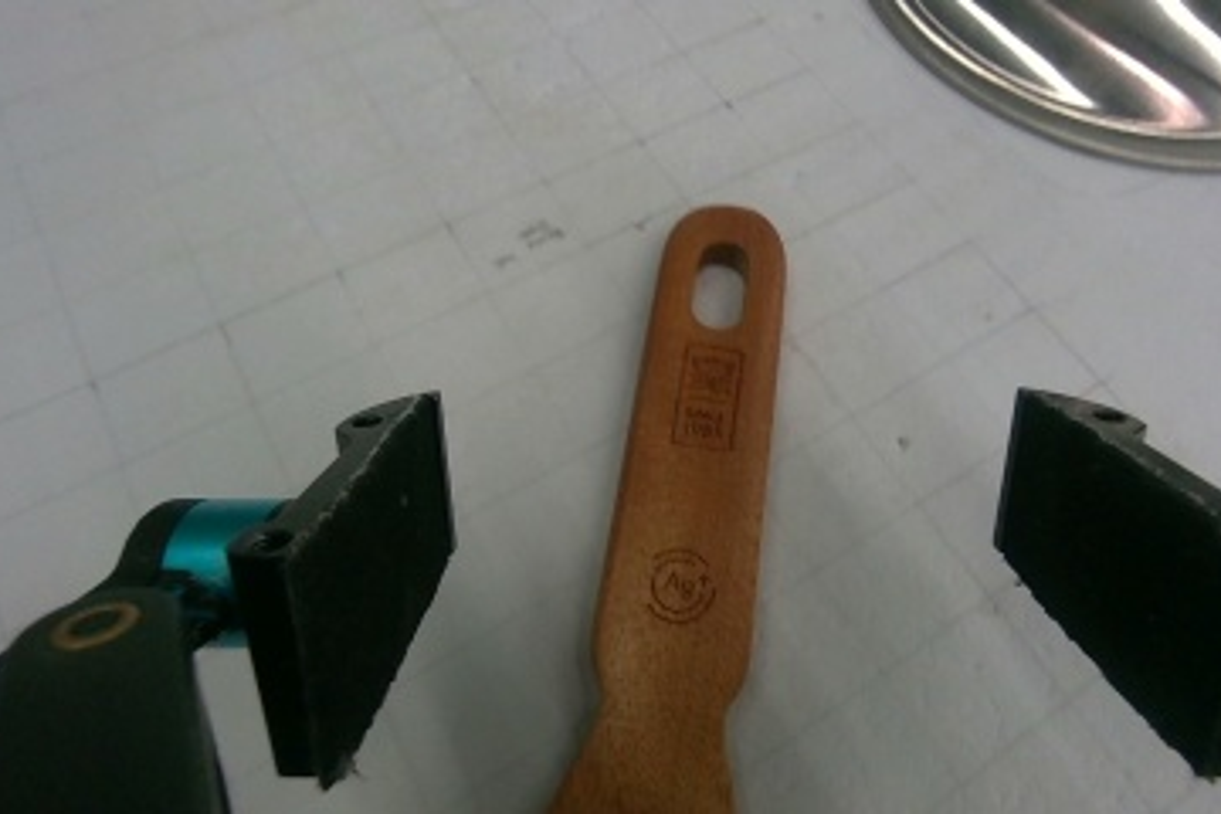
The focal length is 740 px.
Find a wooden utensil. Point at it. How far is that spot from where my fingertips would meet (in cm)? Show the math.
Where the fingertips would meet: at (705, 448), depth ≈ 11.2 cm
Wooden utensil: at (700, 459), depth ≈ 12.7 cm
Forward = object depth - fingertip depth = 12.7 - 11.2 = 1.5 cm
Right of the fingertips ≈ 0.0 cm
Down from the fingertips ≈ 0.3 cm
Total distance = sqrt(forward^2 + right^2 + down^2) = sqrt(1.5^2 + 0.0^2 + 0.3^2) = 1.5 cm
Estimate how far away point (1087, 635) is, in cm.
8.1
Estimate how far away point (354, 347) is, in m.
0.14
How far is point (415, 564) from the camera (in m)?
0.09
